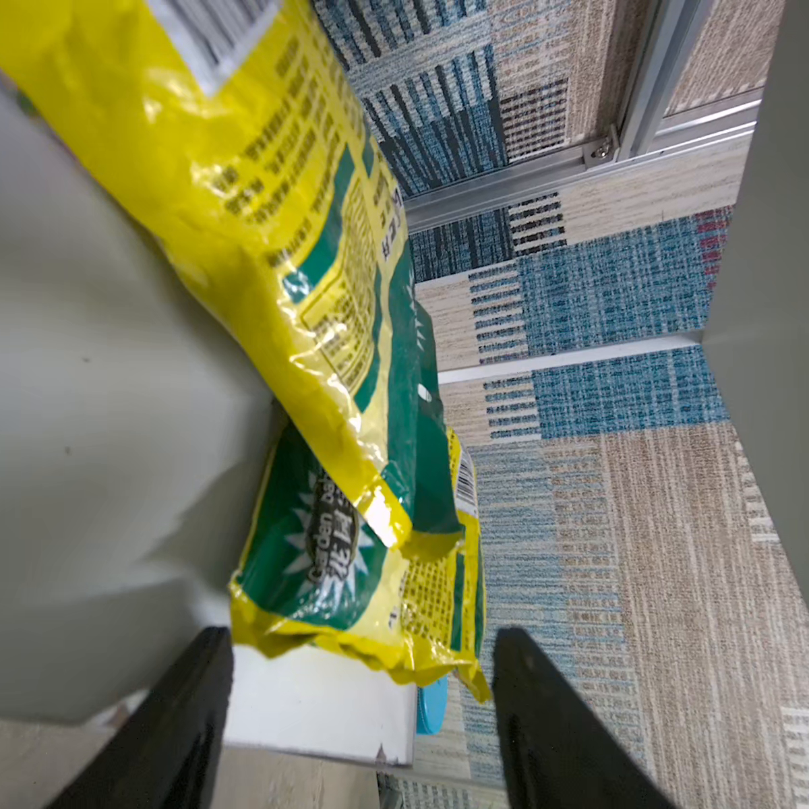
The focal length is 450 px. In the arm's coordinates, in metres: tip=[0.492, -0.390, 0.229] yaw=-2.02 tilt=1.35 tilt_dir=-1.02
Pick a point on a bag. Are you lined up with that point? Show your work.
Bag: pixel (201, 102)
Spot straight below the gripper: (263, 650)
Error right in the image: about -0.071 m
Error up in the image: about 0.068 m
Image right, in the arm's axes = (cos(yaw), sin(yaw)) = (cos(-2.02), sin(-2.02)) = (-0.434, -0.901)
Image up, in the arm's axes = (-sin(yaw), cos(yaw)) = (0.901, -0.434)
Move = error right * image right + error up * image up = -0.071 * (-0.434, -0.901) + 0.068 * (0.901, -0.434) = (0.092, 0.034) m
New position = tip + move = (0.492, -0.390) + (0.092, 0.034) = (0.584, -0.356) m
Distance to move = sqrt(0.092^2 + 0.034^2) = 0.098 m
Lined up (within 0.02 m)? 0.098 >= 0.02, so no
